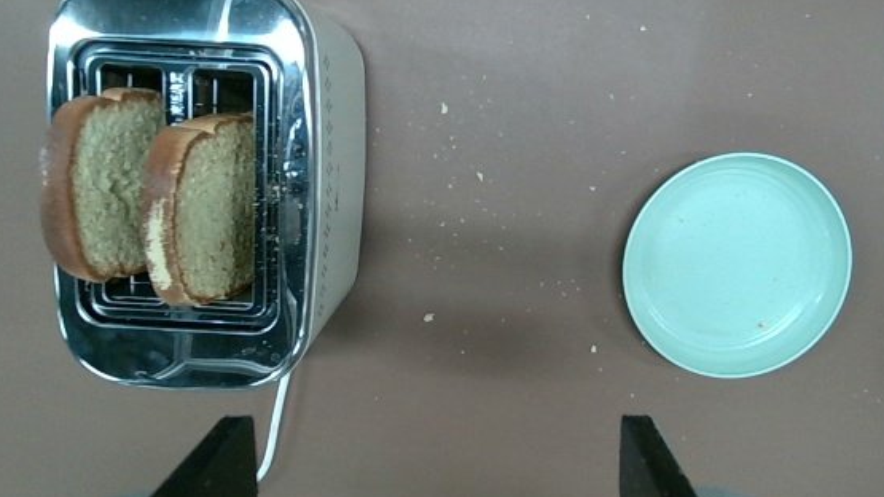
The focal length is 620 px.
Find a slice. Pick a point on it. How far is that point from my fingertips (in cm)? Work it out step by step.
Where the fingertips would meet: at (441, 428), depth ≈ 16.4 cm
Slice: at (101, 136), depth ≈ 32.3 cm
Ahead = object depth - fingertip depth = 32.3 - 16.4 = 15.9 cm
Right of the fingertips ≈ -19.0 cm
Down from the fingertips ≈ -9.3 cm
Straight-line distance = √(ahead² + right² + down²) = √(15.9² + (-19.0)² + (-9.3)²) = 26.5 cm
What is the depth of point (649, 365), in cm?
56.2
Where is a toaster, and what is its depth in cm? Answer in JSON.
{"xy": [225, 43], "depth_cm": 34.1}
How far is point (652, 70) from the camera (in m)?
0.528
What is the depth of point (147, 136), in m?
0.360
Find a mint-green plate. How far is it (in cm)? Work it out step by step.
Pixel: (738, 260)
Opposite edges: (623, 265), (851, 265)
Span in pixels = 851 - 623 = 228 px
True span ≈ 20.0 cm
Distance from the camera = focal length · true span / span in pixels = 620 · 20.0 / 228 = 54.4 cm
